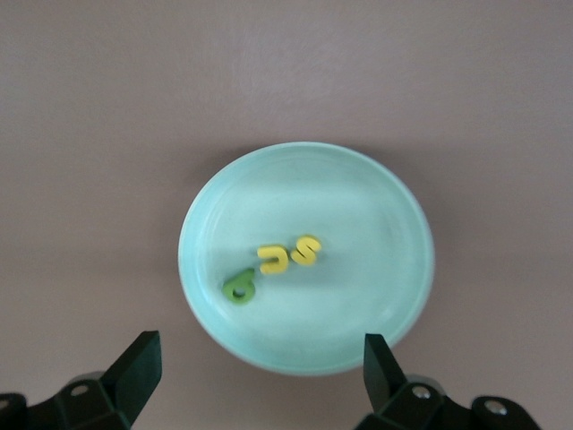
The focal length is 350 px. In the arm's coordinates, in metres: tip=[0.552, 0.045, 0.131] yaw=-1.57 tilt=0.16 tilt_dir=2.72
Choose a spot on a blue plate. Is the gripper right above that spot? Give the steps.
Blue plate: at (303, 324)
Going straight down, the gripper lands at: (284, 248)
Error right in the picture ~ 0.015 m
Error up in the picture ~ -0.073 m
Picture right, in the arm's axes = (cos(yaw), sin(yaw)) = (cos(-1.57), sin(-1.57)) = (0.001, -1.000)
Picture up, in the arm's axes = (-sin(yaw), cos(yaw)) = (1.000, 0.001)
Move = error right * picture right + error up * picture up = 0.015 * (0.001, -1.000) + (-0.073) * (1.000, 0.001) = (-0.073, -0.015) m
New position = tip + move = (0.552, 0.045) + (-0.073, -0.015) = (0.479, 0.030) m
Distance to move = sqrt((-0.073)**2 + (-0.015)**2) = 0.075 m
Lined up (within 0.02 m)? 0.075 >= 0.02, so no
